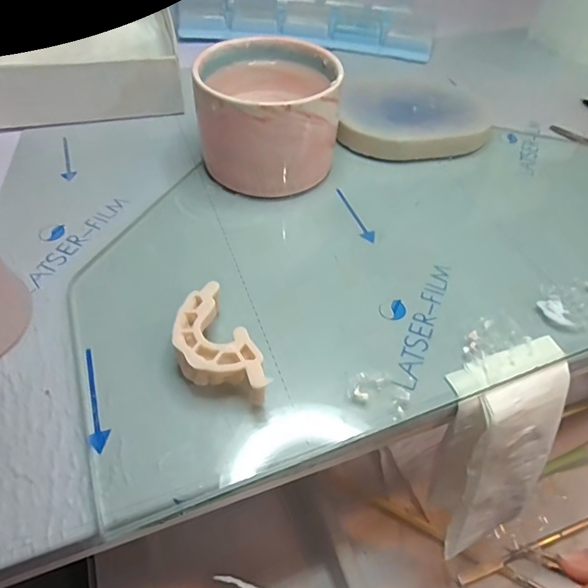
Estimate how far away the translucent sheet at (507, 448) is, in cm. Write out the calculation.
Edges: (548, 336), (447, 559)
Real span ≈ 12.0 cm
Span in the image = √((548 − 447)² + (559 − 336)²) = 245 px
Focal length ≈ 470 px
Distance = focal length × real span ÷ span in the image = 470 × 12.0 ÷ 245 = 23.0 cm
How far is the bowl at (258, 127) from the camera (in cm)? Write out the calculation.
Edges: (267, 36), (267, 198)
Real span ≈ 9.4 cm
Span in the image = 198 − 36 = 162 px
Distance = focal length × real span ÷ span in the image = 470 × 9.4 ÷ 162 = 27.3 cm
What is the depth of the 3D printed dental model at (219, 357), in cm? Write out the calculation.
Edges: (190, 293), (261, 406)
Real span ≈ 5.5 cm
Span in the image = √((261 − 190)² + (406 − 293)²) = 133 px
Distance = focal length × real span ÷ span in the image = 470 × 5.5 ÷ 133 = 19.4 cm
